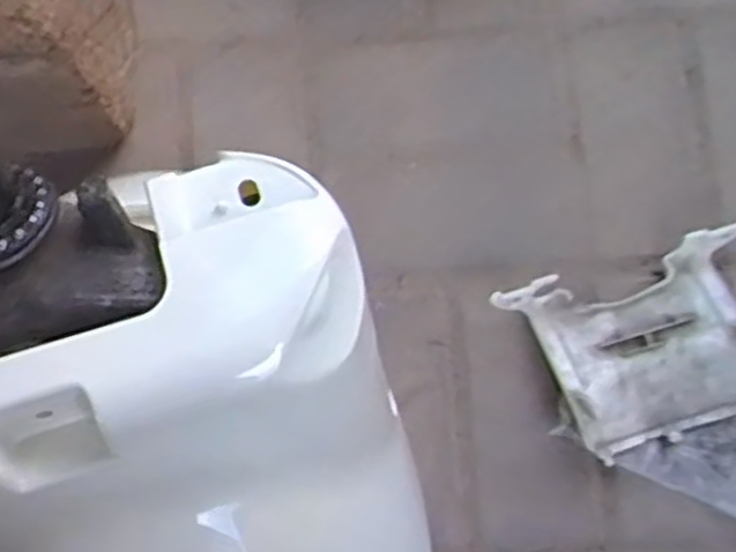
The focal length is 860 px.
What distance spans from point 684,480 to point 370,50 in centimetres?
39.1

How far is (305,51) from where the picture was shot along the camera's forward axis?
26.58 inches

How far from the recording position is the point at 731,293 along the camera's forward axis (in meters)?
0.633

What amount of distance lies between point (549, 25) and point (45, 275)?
52.4 centimetres

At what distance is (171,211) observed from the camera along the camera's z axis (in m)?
0.274

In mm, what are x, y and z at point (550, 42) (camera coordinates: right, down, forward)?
(143, -183, 683)

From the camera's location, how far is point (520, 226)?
25.52 inches

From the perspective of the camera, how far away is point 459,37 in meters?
0.678

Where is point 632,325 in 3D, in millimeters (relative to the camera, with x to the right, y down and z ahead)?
(187, 35, 620)

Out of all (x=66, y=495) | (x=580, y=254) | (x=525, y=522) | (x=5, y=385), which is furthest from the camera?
(x=580, y=254)

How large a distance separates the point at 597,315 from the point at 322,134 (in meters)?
0.244

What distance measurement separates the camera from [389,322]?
25.27 inches

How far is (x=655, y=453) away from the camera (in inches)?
23.96

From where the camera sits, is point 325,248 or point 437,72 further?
point 437,72

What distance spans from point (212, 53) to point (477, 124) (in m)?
0.215

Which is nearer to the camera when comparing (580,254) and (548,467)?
(548,467)

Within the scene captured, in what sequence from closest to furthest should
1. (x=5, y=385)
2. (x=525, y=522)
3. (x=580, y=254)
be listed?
1. (x=5, y=385)
2. (x=525, y=522)
3. (x=580, y=254)

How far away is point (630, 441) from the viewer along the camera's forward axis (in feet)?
1.988

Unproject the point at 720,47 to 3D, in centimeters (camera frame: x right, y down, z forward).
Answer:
(27.5, -17.8, 68.7)

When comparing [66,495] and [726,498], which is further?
[726,498]

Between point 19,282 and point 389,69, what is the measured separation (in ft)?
1.502

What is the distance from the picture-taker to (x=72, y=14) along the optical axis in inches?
19.89

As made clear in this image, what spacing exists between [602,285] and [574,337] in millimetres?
48
